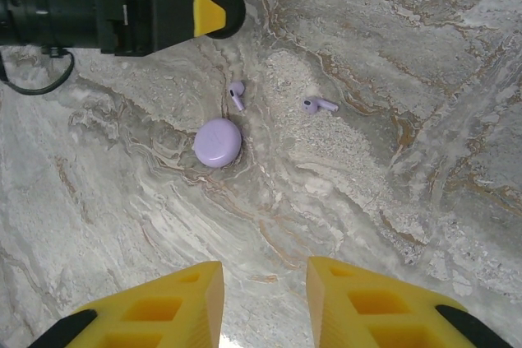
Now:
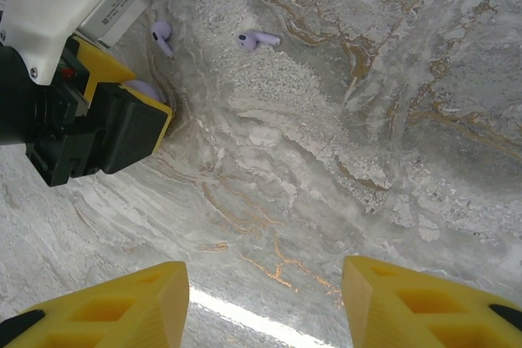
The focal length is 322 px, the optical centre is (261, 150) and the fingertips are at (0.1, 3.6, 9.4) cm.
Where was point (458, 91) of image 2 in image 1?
[492, 167]
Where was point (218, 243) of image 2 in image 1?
[268, 275]
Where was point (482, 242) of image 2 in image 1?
[511, 302]
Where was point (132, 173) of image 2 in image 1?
[197, 204]
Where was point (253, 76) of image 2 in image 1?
[312, 135]
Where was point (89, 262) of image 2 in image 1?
[149, 278]
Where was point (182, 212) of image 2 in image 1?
[238, 244]
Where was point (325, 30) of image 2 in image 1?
[378, 103]
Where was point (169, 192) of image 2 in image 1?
[229, 225]
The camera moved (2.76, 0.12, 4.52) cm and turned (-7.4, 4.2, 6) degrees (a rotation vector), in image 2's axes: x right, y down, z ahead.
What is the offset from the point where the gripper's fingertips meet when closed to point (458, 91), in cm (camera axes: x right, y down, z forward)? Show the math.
In image 1: (492, 167)
Lens distortion: small
With the camera's turn undone = (492, 167) rotated by (7.4, -4.2, -6) degrees = (458, 104)
Disparity in y = 104 − 91 = 13 px
Pixels from centre = 104 − 150 = -46 px
Depth = (focal length × move down − pixels from centre × move ahead) / disparity = (322 × 0.12 − (-46) × 4.52) / 13 = (38.64 − (-207.92)) / 13 = 246.56 / 13 = 19.0 cm
Right of the camera ≈ 11.8 cm
Down from the camera ≈ -3.5 cm
Offset = (right, down, depth) − fingertips = (11.8, -3.5, 19.0) − (0.1, 3.6, 9.4) = (11.7, -7.1, 9.6) cm
Between the fingers? no
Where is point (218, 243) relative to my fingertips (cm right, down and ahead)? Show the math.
In image 1: (268, 275)
Lens distortion: small
With the camera's turn undone = (268, 275) rotated by (7.4, -4.2, -6) degrees = (255, 229)
Disparity in x = 255 − 218 = 37 px
Pixels from centre = 255 − 261 = -6 px
Depth = (focal length × move right − pixels from centre × move ahead) / disparity = (322 × 2.76 − (-6) × 4.52) / 37 = (888.72 − (-27.12)) / 37 = 915.84 / 37 = 24.8 cm
Right of the camera = (x − centre x) × depth / focal length = (218 − 261) × 24.8 / 322 = -3.3 cm
Down from the camera = (y − centre y) × depth / focal length = (243 − 150) × 24.8 / 322 = 7.2 cm
Offset = (right, down, depth) − fingertips = (-3.3, 7.2, 24.8) − (0.1, 3.6, 9.4) = (-3.4, 3.6, 15.4) cm
Between the fingers? no
